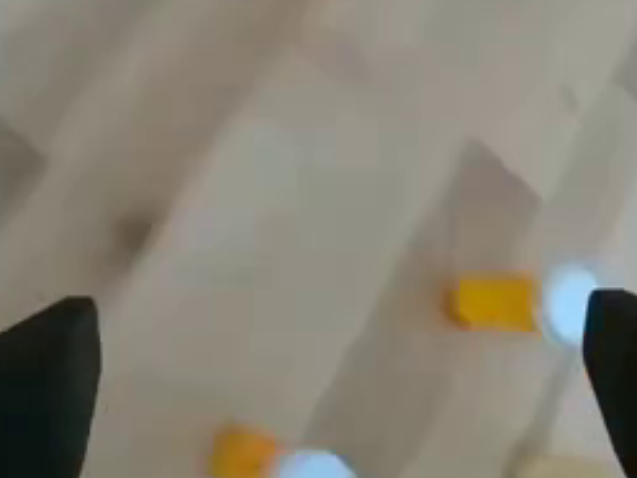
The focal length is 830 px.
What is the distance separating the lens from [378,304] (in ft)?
1.088

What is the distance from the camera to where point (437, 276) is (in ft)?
1.133

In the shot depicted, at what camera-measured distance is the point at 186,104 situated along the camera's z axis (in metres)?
0.296

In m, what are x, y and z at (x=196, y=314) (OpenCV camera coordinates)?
(-0.044, 0.027, 0.295)

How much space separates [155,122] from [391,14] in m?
0.113

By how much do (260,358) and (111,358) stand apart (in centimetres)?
5.5

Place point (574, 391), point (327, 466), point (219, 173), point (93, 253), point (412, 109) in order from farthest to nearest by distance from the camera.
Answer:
point (574, 391), point (412, 109), point (219, 173), point (93, 253), point (327, 466)

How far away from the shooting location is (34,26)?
0.270 m

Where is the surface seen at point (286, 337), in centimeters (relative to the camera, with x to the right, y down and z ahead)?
(-1.3, 3.6, 31.2)

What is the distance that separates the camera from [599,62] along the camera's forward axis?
396mm

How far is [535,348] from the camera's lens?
1.205 feet

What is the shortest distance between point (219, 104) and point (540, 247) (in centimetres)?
16.0

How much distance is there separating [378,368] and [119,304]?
0.350 ft

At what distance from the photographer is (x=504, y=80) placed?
14.47 inches

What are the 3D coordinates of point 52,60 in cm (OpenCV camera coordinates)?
(-9.0, -6.0, 27.3)

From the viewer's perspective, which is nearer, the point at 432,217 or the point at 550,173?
the point at 432,217

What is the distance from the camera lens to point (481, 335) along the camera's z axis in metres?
0.354

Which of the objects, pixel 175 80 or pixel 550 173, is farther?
pixel 550 173

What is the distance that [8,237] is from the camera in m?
0.265

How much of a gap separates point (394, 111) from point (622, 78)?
0.438ft

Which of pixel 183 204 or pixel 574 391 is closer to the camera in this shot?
pixel 183 204

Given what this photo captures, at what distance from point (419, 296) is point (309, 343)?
5.3 centimetres

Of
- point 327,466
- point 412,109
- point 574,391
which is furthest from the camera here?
point 574,391
